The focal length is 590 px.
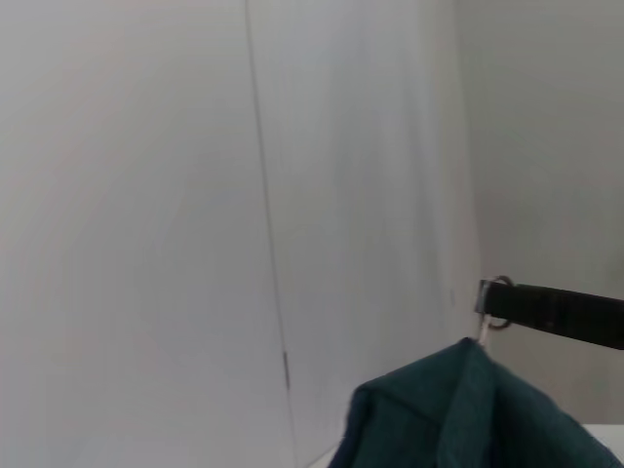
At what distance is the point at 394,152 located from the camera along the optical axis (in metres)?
1.089

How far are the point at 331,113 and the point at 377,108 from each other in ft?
0.632

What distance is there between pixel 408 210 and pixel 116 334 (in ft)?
2.424

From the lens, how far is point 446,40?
4.965 feet

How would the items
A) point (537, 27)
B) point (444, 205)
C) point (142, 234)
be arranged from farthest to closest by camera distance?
point (537, 27)
point (444, 205)
point (142, 234)

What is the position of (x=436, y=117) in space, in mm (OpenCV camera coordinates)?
(299, -273, 1361)

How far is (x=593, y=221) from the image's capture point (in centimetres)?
154.2

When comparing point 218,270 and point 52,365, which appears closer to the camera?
point 52,365

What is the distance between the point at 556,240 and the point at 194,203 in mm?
1262

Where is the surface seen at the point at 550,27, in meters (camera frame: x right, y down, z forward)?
(0.649, -0.555, 1.590)

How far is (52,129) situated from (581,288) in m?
1.443

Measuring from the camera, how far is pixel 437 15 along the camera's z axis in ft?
4.791

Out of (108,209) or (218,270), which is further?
(218,270)

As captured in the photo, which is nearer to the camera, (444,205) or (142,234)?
(142,234)

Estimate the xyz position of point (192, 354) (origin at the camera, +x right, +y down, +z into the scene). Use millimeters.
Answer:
(-105, 110, 555)

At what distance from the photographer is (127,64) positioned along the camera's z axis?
523 mm

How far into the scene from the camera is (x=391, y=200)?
3.437 ft

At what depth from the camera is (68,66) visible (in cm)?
46.8

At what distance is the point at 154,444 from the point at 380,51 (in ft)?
2.659

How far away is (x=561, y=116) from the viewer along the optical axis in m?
1.578

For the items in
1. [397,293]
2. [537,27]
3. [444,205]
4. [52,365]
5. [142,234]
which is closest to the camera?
[52,365]

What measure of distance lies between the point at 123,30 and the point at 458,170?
43.24 inches

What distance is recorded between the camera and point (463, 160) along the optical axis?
5.053 ft
